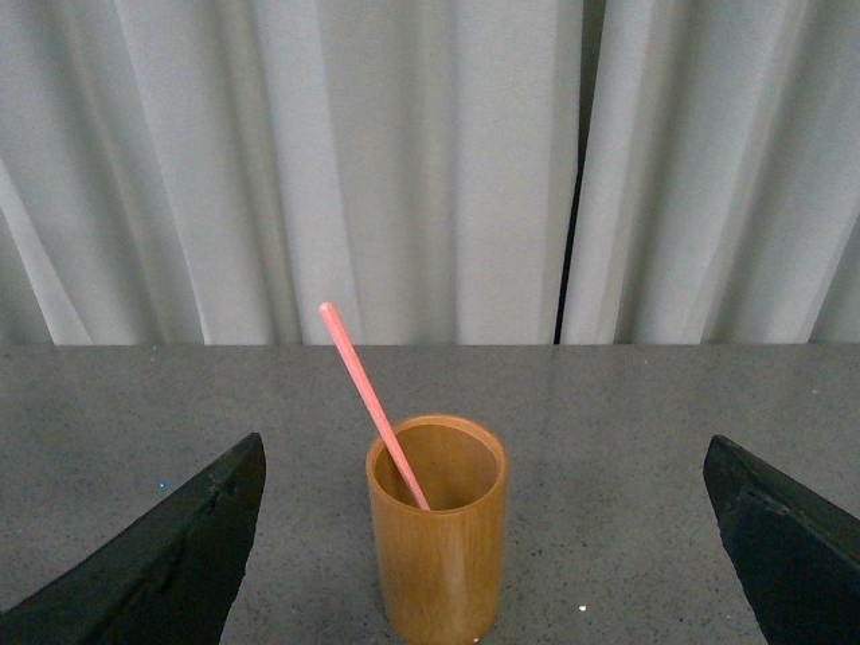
wrist cam: the cup above or below the jaws' center line, how far
Answer in a sentence.
Answer:
In the eye-in-hand camera, the up/down gap between the gripper's aim and the cup is 18.2 cm down.
How far is it, along the gripper's heading, from the fingertips to the cup? Answer in a sentence.
Answer:
The approach depth from the fingertips to the cup is about 11.5 cm.
